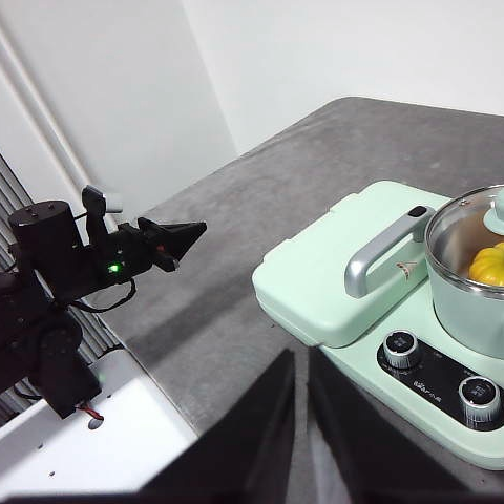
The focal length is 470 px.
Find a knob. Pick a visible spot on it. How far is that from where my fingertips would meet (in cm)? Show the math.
Where the fingertips would meet: at (303, 364), depth ~ 12.3 cm
Knob: at (401, 347), depth ~ 45.8 cm
Ahead = object depth - fingertip depth = 45.8 - 12.3 = 33.5 cm
Right of the fingertips ~ 9.8 cm
Down from the fingertips ~ 6.4 cm
Straight-line distance = sqrt(ahead**2 + right**2 + down**2) = sqrt(33.5**2 + 9.8**2 + 6.4**2) = 35.5 cm
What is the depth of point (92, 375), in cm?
61.1
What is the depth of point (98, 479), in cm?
51.4
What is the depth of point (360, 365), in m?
0.476
